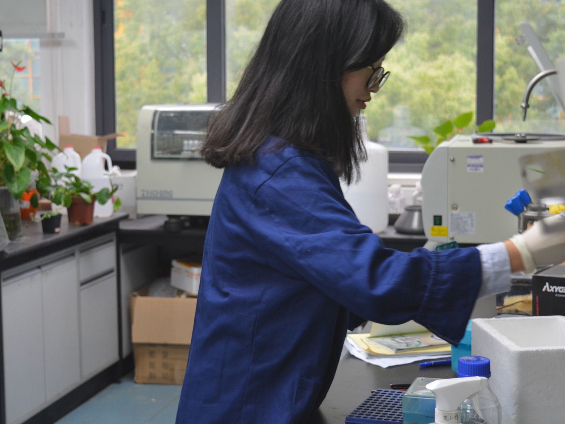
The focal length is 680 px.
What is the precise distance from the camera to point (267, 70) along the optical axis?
1.07 m

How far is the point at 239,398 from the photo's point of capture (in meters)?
1.04

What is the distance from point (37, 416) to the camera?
9.14ft

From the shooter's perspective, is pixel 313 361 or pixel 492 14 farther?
pixel 492 14

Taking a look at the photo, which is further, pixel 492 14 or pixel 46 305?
pixel 492 14

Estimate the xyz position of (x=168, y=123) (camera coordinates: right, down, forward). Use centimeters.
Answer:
(-52, -41, 318)

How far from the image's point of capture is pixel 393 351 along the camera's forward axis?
1489 millimetres

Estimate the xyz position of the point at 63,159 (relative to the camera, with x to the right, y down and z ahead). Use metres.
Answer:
(-1.09, -0.26, 3.46)

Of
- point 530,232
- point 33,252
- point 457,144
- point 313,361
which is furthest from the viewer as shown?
point 33,252

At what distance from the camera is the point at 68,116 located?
4034mm

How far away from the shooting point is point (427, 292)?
34.6 inches

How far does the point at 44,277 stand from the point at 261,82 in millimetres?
2005

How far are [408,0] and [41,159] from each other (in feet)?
6.70

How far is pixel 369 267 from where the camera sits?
865 mm

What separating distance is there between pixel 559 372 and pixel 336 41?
0.59 m

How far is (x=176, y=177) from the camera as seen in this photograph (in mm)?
3160

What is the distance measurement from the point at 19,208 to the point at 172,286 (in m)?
0.97

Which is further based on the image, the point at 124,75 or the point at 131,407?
the point at 124,75

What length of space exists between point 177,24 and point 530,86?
2.57m

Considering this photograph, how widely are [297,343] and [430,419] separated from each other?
217 millimetres

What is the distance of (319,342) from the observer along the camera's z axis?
1024mm

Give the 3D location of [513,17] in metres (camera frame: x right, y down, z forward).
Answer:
(1.21, -1.02, 3.54)

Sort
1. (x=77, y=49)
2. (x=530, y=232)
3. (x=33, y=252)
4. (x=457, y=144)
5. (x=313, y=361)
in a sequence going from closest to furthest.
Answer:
(x=530, y=232)
(x=313, y=361)
(x=457, y=144)
(x=33, y=252)
(x=77, y=49)
